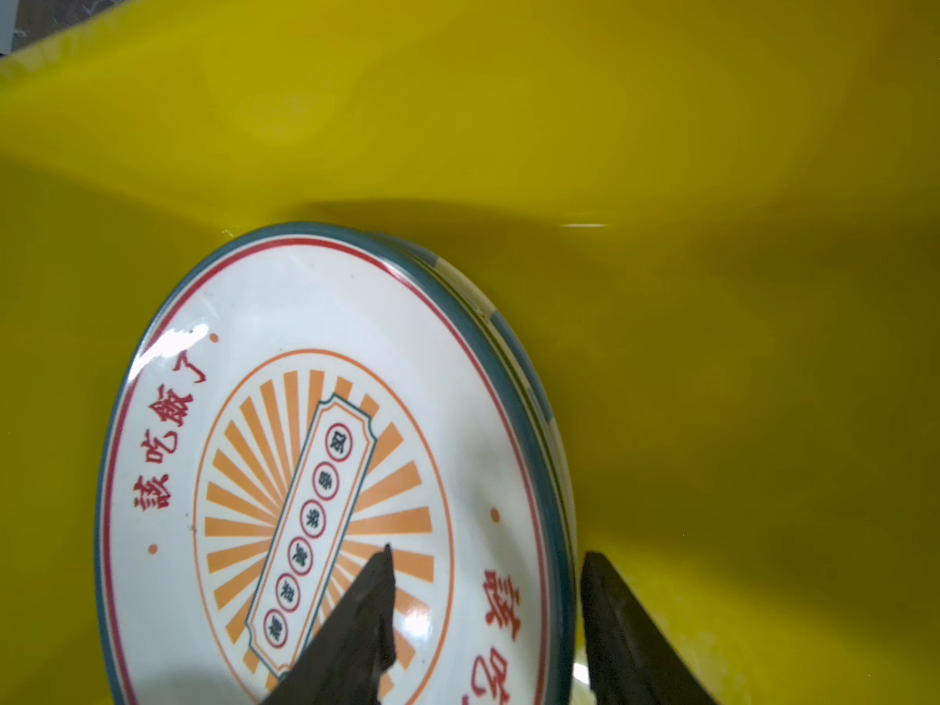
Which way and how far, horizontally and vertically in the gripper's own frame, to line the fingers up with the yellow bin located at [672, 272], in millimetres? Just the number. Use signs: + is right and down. 59, -52
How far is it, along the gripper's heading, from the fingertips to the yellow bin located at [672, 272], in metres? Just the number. 0.054
